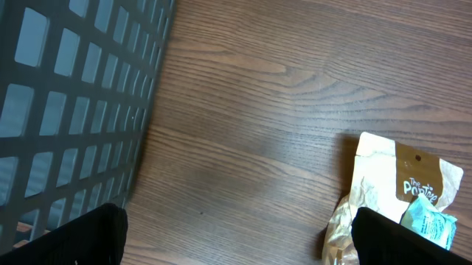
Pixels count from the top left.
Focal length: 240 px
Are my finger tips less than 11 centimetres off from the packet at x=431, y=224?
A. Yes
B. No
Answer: B
